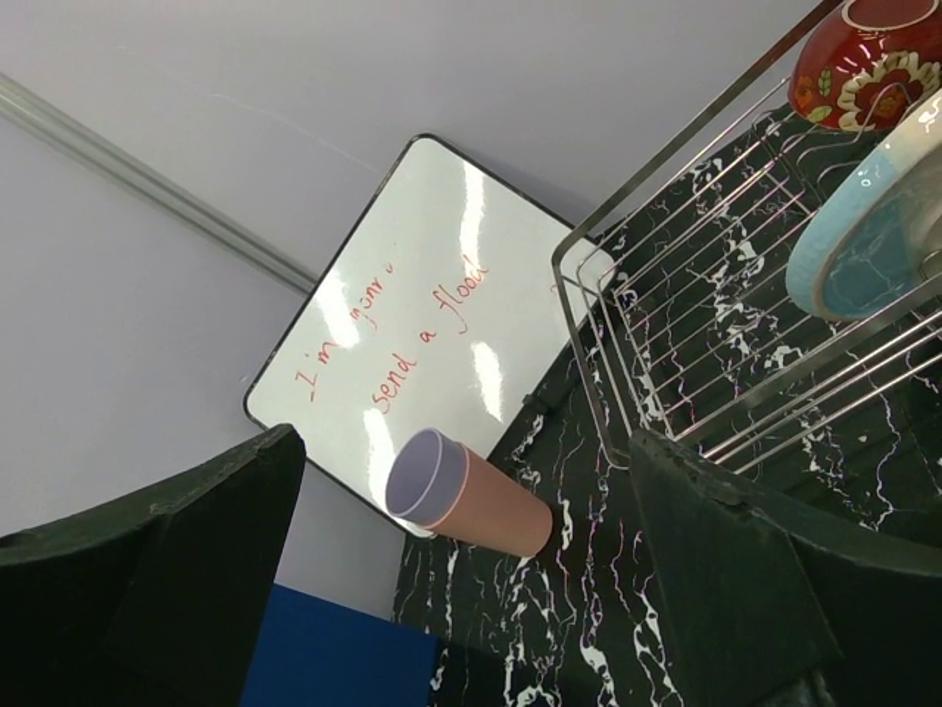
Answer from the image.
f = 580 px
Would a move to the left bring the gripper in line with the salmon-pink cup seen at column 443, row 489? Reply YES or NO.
YES
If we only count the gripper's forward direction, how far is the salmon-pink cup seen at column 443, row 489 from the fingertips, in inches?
Approx. 6.1 in
